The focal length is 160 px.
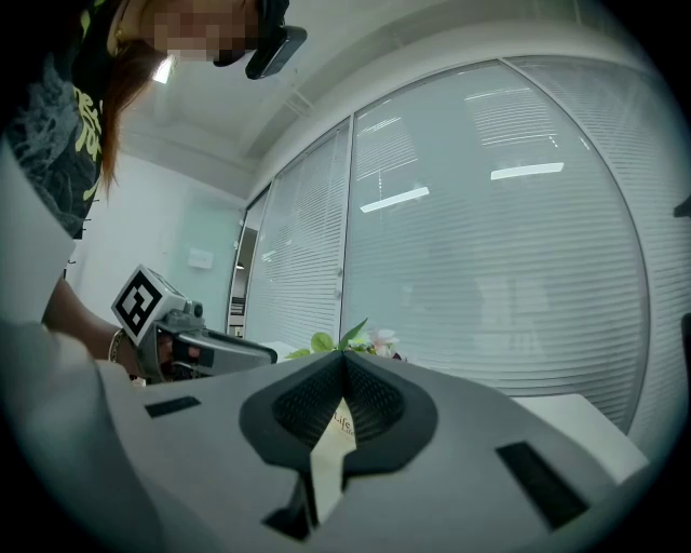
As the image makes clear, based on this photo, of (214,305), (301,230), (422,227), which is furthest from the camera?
(214,305)

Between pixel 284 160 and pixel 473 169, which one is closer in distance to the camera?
pixel 473 169

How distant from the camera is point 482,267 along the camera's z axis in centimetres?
37.5

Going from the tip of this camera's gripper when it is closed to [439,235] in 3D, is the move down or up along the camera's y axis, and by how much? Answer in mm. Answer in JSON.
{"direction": "up", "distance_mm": 173}

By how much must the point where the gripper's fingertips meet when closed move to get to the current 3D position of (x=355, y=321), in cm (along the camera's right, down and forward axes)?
(4.2, 12.6, 48.9)

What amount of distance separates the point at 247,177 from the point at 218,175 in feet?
1.61

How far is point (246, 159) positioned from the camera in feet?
7.25

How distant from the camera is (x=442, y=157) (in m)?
0.49

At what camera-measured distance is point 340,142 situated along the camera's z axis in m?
0.96

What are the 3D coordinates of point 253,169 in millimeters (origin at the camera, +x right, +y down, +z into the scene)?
(-1617, -1820, 2310)

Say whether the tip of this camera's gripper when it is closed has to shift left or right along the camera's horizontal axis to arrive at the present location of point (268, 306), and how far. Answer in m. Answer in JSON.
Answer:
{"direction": "left", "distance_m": 0.531}

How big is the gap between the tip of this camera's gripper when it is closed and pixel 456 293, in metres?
0.44

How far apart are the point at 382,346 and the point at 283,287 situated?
84.6cm

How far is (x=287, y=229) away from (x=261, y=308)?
1.996 ft

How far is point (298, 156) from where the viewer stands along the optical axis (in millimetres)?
1326

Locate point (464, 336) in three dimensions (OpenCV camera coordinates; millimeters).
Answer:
(323, 171, 370)

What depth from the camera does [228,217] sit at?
1.98 m

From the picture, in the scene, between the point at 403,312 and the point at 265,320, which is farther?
the point at 265,320

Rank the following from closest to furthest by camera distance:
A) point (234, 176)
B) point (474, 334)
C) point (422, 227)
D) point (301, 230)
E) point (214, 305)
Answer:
point (474, 334), point (422, 227), point (301, 230), point (214, 305), point (234, 176)

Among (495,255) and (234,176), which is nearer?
(495,255)

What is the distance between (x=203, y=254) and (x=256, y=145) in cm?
198.1

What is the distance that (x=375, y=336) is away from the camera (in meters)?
0.26

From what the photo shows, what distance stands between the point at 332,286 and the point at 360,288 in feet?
0.47

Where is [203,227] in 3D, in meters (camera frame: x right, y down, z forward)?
(-1.885, -0.613, 1.696)

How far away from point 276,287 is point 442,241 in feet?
3.15

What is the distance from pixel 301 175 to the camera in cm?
119.4

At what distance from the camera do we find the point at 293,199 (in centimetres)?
116.9
